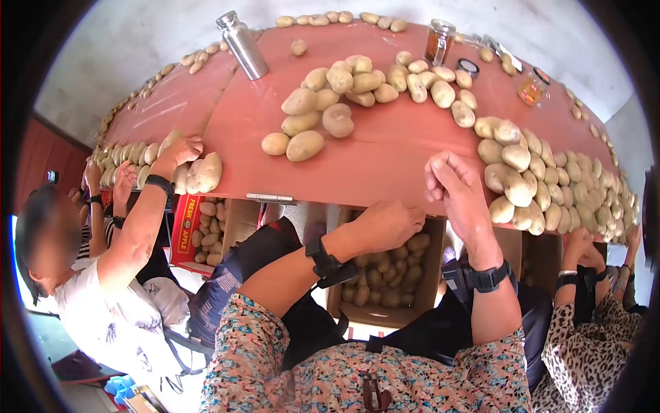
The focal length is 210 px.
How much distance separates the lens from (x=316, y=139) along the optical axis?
0.383m

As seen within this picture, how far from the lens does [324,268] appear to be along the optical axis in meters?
0.296

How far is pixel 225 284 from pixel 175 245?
432 millimetres

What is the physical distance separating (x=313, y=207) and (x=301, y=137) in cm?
44.1

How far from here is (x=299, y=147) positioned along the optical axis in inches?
14.98

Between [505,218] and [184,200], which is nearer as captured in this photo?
[505,218]

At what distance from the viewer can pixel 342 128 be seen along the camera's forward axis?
37.9 centimetres

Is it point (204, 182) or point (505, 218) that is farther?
point (204, 182)

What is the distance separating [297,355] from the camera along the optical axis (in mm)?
433

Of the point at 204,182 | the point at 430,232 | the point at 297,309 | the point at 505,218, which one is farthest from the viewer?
the point at 430,232

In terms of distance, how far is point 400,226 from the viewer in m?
0.295

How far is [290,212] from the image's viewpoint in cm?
83.7

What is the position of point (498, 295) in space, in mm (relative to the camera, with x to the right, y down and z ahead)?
(232, 110, 227)

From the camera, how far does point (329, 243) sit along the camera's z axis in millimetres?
301

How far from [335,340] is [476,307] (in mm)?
320

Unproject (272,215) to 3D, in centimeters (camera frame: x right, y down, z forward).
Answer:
(-25.4, -1.7, 79.2)

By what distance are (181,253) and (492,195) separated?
100.2cm

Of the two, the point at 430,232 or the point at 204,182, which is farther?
the point at 430,232

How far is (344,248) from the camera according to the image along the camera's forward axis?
0.975ft

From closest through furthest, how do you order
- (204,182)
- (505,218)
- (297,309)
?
(505,218), (204,182), (297,309)

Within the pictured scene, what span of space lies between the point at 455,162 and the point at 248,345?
1.154ft

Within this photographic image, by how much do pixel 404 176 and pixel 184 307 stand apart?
25.56 inches

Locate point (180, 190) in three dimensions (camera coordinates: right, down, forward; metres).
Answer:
(-0.399, -0.076, 0.424)
